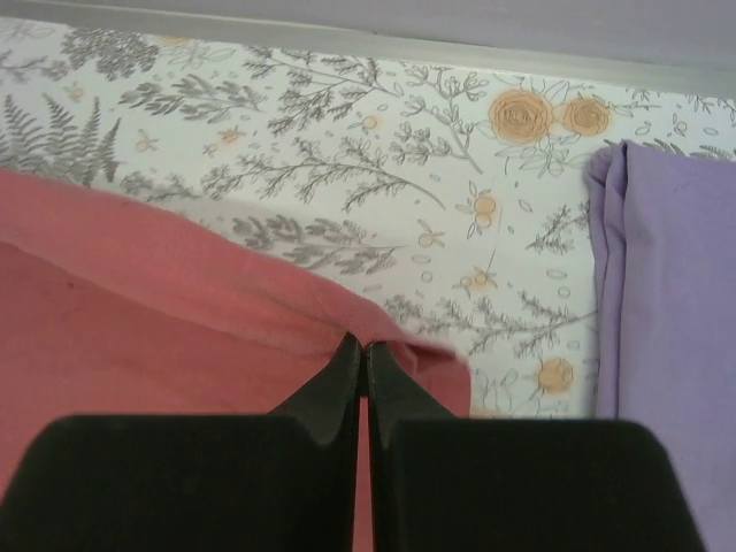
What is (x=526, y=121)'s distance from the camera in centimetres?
28.6

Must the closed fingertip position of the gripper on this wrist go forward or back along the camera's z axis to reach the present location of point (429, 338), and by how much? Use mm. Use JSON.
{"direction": "forward", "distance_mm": 112}

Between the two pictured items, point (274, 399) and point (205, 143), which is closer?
point (274, 399)

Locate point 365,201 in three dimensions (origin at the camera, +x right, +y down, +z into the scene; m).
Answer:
(-0.002, -0.050, 0.285)

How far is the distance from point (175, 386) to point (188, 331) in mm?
31

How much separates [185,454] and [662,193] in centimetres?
26.3

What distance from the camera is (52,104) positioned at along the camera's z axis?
0.33m

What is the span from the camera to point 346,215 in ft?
0.93

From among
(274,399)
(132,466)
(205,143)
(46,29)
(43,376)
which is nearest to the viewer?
(132,466)

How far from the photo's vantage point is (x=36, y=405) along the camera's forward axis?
0.841ft

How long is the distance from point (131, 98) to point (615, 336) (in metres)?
0.35

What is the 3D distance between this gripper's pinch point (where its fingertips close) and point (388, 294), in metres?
0.12

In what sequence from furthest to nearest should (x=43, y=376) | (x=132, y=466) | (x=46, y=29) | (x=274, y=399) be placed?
(x=46, y=29), (x=43, y=376), (x=274, y=399), (x=132, y=466)

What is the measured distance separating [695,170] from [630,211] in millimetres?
42

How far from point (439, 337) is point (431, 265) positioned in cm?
4.3

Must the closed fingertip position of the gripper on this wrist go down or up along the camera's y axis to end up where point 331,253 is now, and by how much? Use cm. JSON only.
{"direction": "up", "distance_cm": 3.6}

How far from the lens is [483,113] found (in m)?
0.29

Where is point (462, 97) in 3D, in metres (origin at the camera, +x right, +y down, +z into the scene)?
(0.062, -0.120, 0.295)

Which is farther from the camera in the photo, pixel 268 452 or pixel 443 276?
pixel 443 276

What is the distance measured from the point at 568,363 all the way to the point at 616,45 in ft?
0.70

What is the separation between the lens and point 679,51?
0.951 feet

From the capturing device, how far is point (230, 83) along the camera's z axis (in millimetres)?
316

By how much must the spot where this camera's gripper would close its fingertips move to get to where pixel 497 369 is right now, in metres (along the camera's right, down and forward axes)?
(0.074, 0.031, 0.104)

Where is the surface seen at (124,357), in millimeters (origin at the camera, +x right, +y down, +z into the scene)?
(-137, 43, 253)

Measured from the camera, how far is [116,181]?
0.31m

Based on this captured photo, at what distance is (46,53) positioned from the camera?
0.34m
